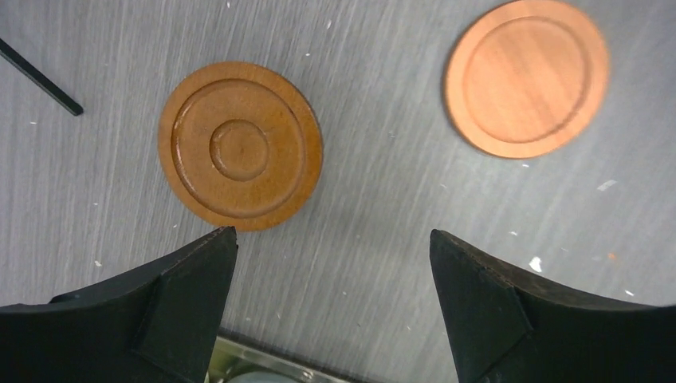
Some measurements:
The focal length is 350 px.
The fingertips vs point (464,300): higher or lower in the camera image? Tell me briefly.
The fingertips are higher in the camera image.
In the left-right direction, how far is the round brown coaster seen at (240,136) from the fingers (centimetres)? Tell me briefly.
Something like 6.1 cm left.
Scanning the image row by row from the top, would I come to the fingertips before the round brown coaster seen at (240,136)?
No.
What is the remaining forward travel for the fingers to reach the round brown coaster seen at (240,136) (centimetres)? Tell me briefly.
9.0 cm from the fingertips.
